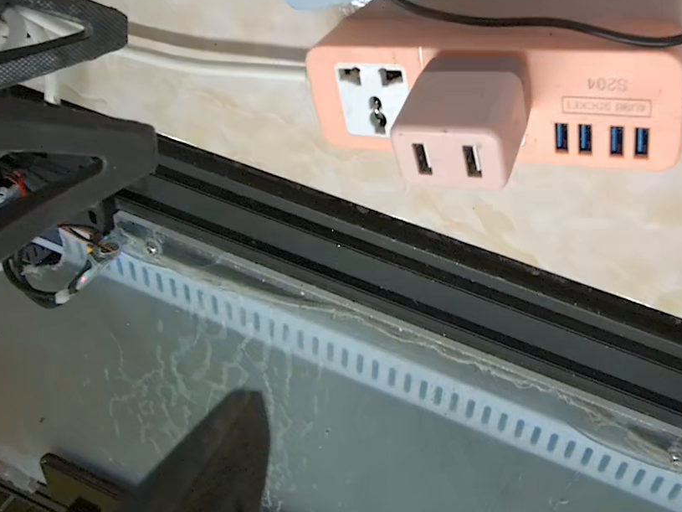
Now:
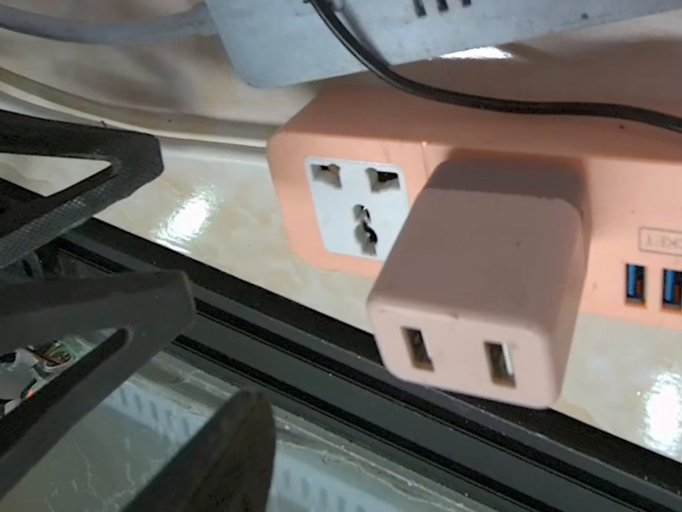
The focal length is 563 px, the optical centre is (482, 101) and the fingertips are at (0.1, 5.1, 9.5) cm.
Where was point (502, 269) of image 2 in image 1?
[472, 108]
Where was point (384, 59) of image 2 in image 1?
out of view
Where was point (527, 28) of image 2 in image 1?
out of view
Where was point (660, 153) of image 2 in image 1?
[574, 46]
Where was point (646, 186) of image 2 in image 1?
[565, 68]
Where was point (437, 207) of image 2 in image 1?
[430, 79]
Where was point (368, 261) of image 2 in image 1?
[380, 139]
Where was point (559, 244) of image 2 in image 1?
[507, 96]
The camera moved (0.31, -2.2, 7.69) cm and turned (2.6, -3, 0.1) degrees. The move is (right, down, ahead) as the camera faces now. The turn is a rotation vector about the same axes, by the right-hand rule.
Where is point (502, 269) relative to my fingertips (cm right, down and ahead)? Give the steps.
Match in image 1: (472, 108)
Lens distortion: small
Corrected for the turn = (472, 108) rotated by (-2.6, 3, -0.1) degrees = (502, 134)
Disparity in y = 134 − 269 = -135 px
Pixels from centre = 134 − 101 = 33 px
Depth = (focal length × move down − pixels from centre × move ahead) ÷ disparity = (563 × (-2.2) − 33 × 7.69) ÷ (-135) = (-1238.6 − 253.77) ÷ (-135) = -1492.37 ÷ (-135) = 11.1 cm
Right of the camera ≈ 0.4 cm
Down from the camera ≈ 3.0 cm
Offset = (right, down, depth) − fingertips = (0.4, 3.0, 11.1) − (0.1, 5.1, 9.5) = (0.3, -2.1, 1.6) cm
Between the fingers? no
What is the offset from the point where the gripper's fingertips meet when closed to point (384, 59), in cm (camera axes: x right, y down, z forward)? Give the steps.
Match in image 1: out of view, so can't triangulate
Depth ≈ 15.4 cm
Right of the camera = (x − centre x) × depth ÷ focal length = (384 − 482) × 15.4 ÷ 563 = -2.7 cm
Down from the camera = (y − centre y) × depth ÷ focal length = (59 − 101) × 15.4 ÷ 563 = -1.1 cm
Offset = (right, down, depth) − fingertips = (-2.7, -1.1, 15.4) − (0.1, 5.1, 9.5) = (-2.8, -6.2, 5.9) cm
Between the fingers? no
